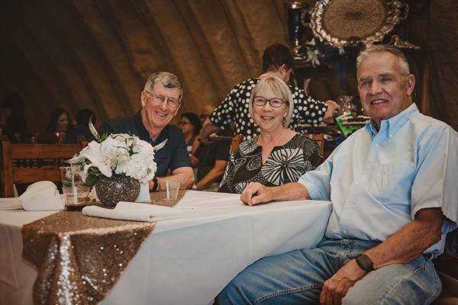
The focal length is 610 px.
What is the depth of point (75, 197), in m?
1.896
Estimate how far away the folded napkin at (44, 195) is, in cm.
193.0
